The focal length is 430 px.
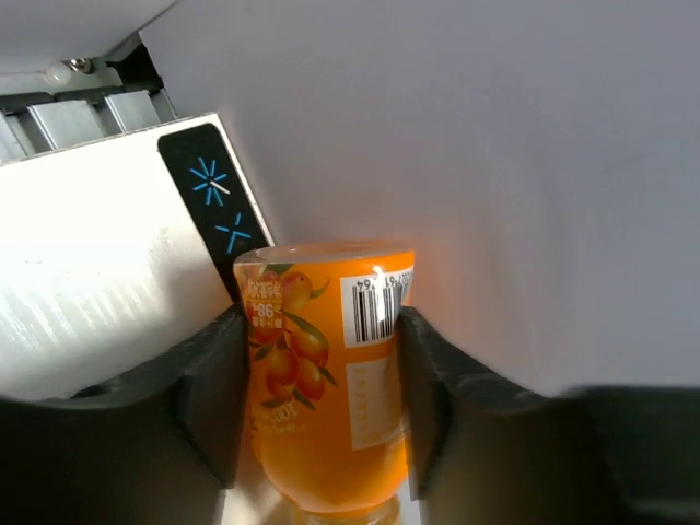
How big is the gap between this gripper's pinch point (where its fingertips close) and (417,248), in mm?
45

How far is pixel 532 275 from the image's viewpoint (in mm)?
155

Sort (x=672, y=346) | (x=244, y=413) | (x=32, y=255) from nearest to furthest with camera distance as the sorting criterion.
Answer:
1. (x=32, y=255)
2. (x=244, y=413)
3. (x=672, y=346)

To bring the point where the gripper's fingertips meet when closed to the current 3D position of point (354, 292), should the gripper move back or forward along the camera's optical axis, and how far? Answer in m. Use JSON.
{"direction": "back", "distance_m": 0.033}

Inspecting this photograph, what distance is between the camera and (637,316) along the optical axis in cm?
14.8

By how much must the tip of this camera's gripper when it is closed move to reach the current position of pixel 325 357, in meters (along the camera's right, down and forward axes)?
(0.001, 0.008, -0.031)

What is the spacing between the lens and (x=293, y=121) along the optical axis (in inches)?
6.32

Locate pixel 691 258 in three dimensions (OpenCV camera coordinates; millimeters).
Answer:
(111, -3, 134)

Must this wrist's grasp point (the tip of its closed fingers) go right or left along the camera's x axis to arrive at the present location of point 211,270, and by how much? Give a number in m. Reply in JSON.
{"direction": "left", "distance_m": 0.040}

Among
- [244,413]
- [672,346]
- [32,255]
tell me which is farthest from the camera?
[672,346]

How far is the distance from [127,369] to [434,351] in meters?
0.083

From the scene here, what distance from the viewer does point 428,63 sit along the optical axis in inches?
5.36

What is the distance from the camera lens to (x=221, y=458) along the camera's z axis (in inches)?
3.86

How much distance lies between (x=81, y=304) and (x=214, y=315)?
4.5cm

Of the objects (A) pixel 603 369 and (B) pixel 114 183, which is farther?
(A) pixel 603 369

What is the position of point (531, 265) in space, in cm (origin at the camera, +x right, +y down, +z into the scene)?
(6.8, -0.1, 15.3)

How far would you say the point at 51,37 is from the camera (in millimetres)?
136

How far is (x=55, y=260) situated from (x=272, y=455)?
80 mm

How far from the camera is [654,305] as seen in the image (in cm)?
14.5

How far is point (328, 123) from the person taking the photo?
0.156 metres

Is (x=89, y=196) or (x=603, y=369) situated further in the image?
(x=603, y=369)

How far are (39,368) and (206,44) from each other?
124 mm

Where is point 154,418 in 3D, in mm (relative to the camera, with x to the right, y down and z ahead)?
(-28, 23, 65)

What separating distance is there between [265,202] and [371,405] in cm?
9.6

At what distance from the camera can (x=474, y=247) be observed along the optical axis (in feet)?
0.519

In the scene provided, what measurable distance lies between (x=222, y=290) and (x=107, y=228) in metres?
0.044

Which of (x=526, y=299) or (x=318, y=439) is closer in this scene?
(x=318, y=439)
